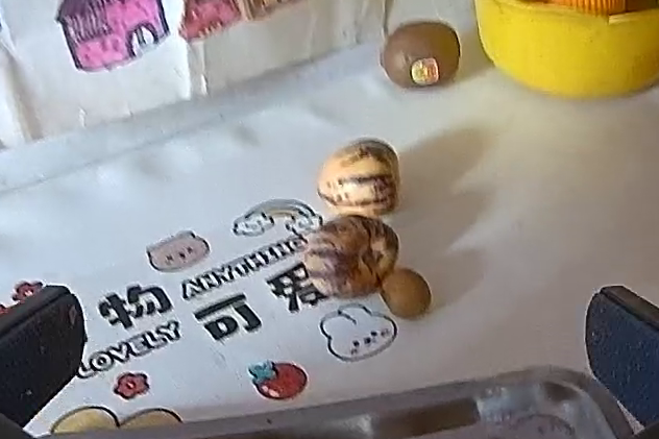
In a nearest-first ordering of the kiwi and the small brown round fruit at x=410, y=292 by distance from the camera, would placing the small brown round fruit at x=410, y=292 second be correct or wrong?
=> wrong
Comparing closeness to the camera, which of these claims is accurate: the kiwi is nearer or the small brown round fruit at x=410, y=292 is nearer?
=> the small brown round fruit is nearer
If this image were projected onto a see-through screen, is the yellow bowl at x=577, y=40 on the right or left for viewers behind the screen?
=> left
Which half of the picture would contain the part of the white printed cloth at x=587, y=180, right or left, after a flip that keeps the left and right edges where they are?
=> right
